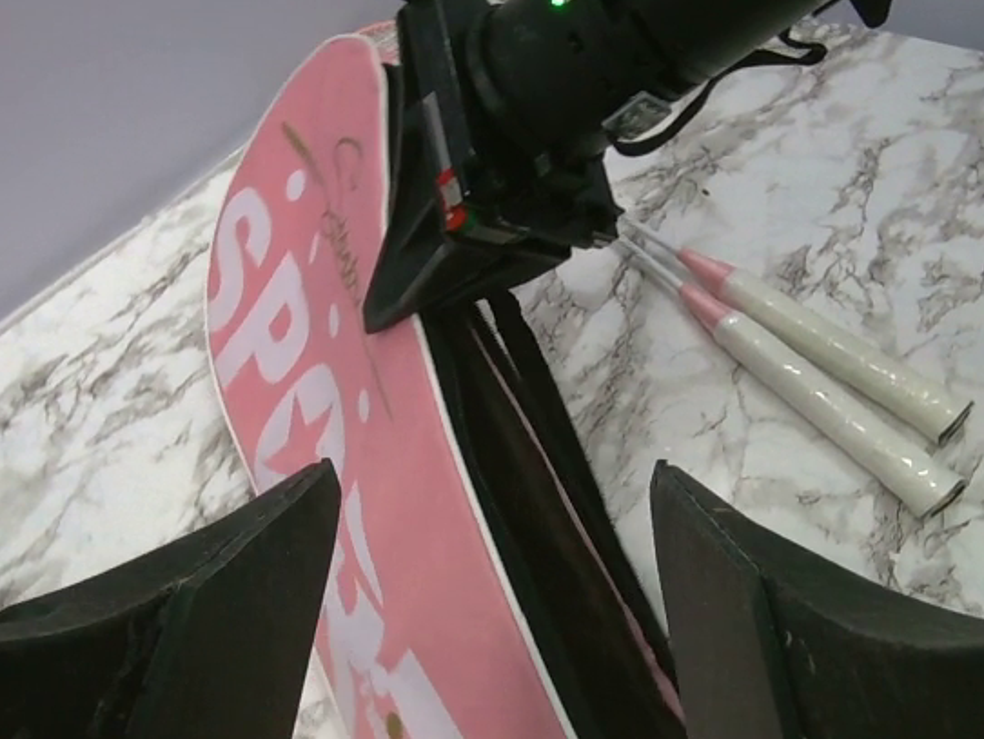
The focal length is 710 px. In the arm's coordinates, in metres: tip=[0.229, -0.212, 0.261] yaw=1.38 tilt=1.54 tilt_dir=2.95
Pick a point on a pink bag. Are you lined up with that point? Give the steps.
Pink bag: pixel (492, 649)
Spot straight below the gripper: (551, 650)
Gap right in the image ≈ -0.021 m
Gap up in the image ≈ 0.004 m
Image right, in the arm's axes = (cos(yaw), sin(yaw)) = (cos(1.38), sin(1.38)) = (0.190, 0.982)
Image up, in the arm's axes = (-sin(yaw), cos(yaw)) = (-0.982, 0.190)
Move = gap right · image right + gap up · image up = -0.021 · (0.190, 0.982) + 0.004 · (-0.982, 0.190) = (-0.008, -0.020) m
New position = tip + move = (0.229, -0.212) + (-0.008, -0.020) = (0.221, -0.232) m
Distance to move = √((-0.008)² + (-0.020)²) = 0.022 m
Lined up (within 0.02 m)? 0.022 ≥ 0.02, so no
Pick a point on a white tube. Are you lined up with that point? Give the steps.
White tube: pixel (924, 485)
Spot straight below the gripper: (551, 650)
Gap right in the image ≈ 0.186 m
Gap up in the image ≈ 0.112 m
Image right, in the arm's axes = (cos(yaw), sin(yaw)) = (cos(1.38), sin(1.38)) = (0.190, 0.982)
Image up, in the arm's axes = (-sin(yaw), cos(yaw)) = (-0.982, 0.190)
Move = gap right · image right + gap up · image up = 0.186 · (0.190, 0.982) + 0.112 · (-0.982, 0.190) = (-0.075, 0.204) m
New position = tip + move = (0.229, -0.212) + (-0.075, 0.204) = (0.154, -0.008) m
Distance to move = √((-0.075)² + 0.204²) = 0.217 m
Lined up (within 0.02 m)? 0.217 ≥ 0.02, so no
